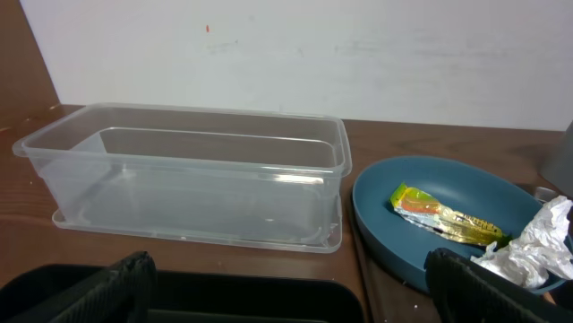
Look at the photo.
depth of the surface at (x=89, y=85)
That's 61.0 cm.
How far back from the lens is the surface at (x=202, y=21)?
I'd estimate 53.4 cm.
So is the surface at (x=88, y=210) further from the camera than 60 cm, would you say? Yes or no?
no
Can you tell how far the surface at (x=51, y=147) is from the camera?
Roughly 30.3 cm from the viewpoint.
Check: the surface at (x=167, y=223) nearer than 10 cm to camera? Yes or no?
no
